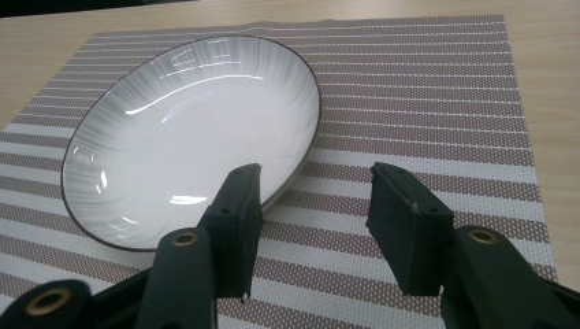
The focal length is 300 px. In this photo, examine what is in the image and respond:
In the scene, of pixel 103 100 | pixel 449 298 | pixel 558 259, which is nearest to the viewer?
pixel 449 298

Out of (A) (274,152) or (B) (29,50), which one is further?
(B) (29,50)

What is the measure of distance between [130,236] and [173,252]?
0.141 metres

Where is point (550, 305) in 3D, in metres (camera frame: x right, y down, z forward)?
(0.043, 0.023, 0.049)

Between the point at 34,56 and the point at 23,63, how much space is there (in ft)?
0.048

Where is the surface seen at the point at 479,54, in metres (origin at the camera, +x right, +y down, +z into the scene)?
(0.147, -0.085, 0.229)

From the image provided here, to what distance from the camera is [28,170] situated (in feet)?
0.841

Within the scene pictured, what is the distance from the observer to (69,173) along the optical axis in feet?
0.652

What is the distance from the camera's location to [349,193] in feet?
0.608

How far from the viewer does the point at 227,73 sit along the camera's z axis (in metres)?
0.255

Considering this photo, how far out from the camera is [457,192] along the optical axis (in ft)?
0.565

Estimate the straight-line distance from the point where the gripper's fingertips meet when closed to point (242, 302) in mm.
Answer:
89

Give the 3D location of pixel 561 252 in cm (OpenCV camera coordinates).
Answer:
(13.4, 4.4, 14.6)

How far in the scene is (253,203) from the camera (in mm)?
87

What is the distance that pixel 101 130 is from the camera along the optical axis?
23.0 cm

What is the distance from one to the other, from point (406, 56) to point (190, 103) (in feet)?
0.606

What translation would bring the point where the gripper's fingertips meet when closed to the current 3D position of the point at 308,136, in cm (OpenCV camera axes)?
(0.3, -2.4, 7.3)

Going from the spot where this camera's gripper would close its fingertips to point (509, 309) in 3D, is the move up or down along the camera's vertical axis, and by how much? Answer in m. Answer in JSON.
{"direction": "down", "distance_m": 0.017}

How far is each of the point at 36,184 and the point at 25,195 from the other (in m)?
0.011

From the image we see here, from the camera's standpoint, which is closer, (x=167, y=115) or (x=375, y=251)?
(x=375, y=251)

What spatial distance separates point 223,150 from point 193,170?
0.027m

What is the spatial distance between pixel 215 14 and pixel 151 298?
35.8 cm

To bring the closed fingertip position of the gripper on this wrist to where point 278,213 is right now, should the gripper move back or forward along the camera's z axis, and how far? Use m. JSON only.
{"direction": "forward", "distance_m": 0.075}

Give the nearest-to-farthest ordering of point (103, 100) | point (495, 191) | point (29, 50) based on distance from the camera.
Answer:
1. point (495, 191)
2. point (103, 100)
3. point (29, 50)

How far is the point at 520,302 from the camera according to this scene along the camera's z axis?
5.0 cm

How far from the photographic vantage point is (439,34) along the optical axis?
0.819ft

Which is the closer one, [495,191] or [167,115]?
[495,191]
